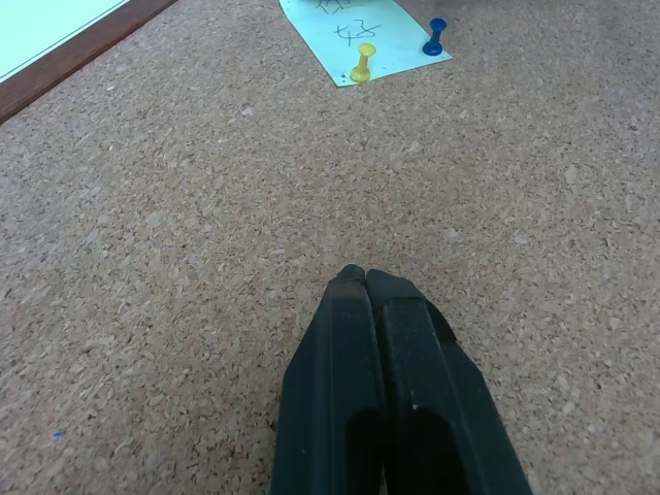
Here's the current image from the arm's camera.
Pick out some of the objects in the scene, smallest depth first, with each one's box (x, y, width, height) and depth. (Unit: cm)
- yellow push pin: [351, 43, 25, 39], 15.5 cm
- blue push pin: [423, 18, 24, 38], 16.4 cm
- light blue paper note: [280, 0, 171, 87], 17.6 cm

